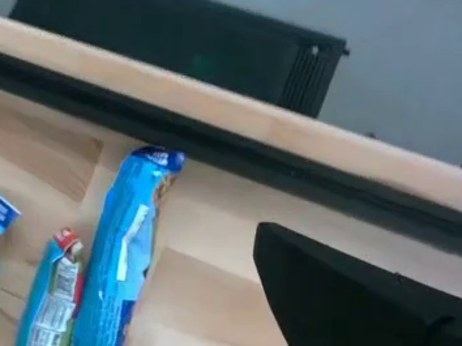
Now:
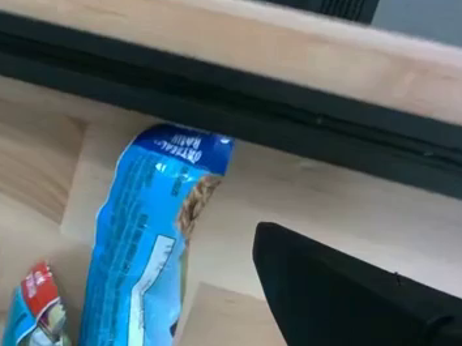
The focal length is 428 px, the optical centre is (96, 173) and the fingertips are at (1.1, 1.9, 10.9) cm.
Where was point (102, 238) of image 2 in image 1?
[108, 206]
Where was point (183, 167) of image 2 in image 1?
[157, 168]
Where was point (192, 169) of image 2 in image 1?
[162, 168]
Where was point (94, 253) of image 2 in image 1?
[102, 215]
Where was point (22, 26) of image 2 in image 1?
[71, 82]
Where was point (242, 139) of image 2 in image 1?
[192, 155]
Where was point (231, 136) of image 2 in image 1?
[185, 152]
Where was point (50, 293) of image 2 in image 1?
[72, 237]
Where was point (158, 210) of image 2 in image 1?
[141, 190]
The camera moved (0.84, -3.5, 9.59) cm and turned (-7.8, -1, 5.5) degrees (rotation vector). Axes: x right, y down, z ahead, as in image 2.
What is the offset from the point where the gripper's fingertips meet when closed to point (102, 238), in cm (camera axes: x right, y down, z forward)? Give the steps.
Match in image 1: (108, 206)
Lens distortion: small
Corrected for the turn = (108, 206) rotated by (7.8, 1, -5.5) degrees = (116, 146)
Shift in y = 146 − 238 = -92 px
Pixels from centre = 146 − 173 = -27 px
Depth = (focal length × move down − pixels from centre × move ahead) / shift = (428 × (-3.5) − (-27) × 9.59) / (-92) = (-1498 − (-258.93)) / (-92) = -1239.07 / (-92) = 13.5 cm
Right of the camera = (x − centre x) × depth / focal length = (102 − 96) × 13.5 / 428 = 0.2 cm
Down from the camera = (y − centre y) × depth / focal length = (238 − 173) × 13.5 / 428 = 2.1 cm
From the fingertips = (right, down, depth) − fingertips = (0.2, 2.1, 13.5) − (1.1, 1.9, 10.9) = (-0.9, 0.2, 2.6) cm
Is that point where the fingertips would close? no
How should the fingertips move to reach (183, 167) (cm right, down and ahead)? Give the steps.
Match in image 1: (157, 168)
Lens distortion: small
Corrected for the turn = (157, 168) rotated by (7.8, 1, -5.5) degrees = (162, 103)
Shift in y = 103 − 167 = -64 px
Pixels from centre = 103 − 173 = -70 px
Depth = (focal length × move down − pixels from centre × move ahead) / shift = (428 × (-3.5) − (-70) × 9.59) / (-64) = (-1498 − (-671.3)) / (-64) = -826.7 / (-64) = 12.9 cm
Right of the camera = (x − centre x) × depth / focal length = (183 − 96) × 12.9 / 428 = 2.6 cm
Down from the camera = (y − centre y) × depth / focal length = (167 − 173) × 12.9 / 428 = -0.2 cm
From the fingertips = (right, down, depth) − fingertips = (2.6, -0.2, 12.9) − (1.1, 1.9, 10.9) = (1.5, -2.1, 2.0) cm
Is that point where the fingertips would close? no
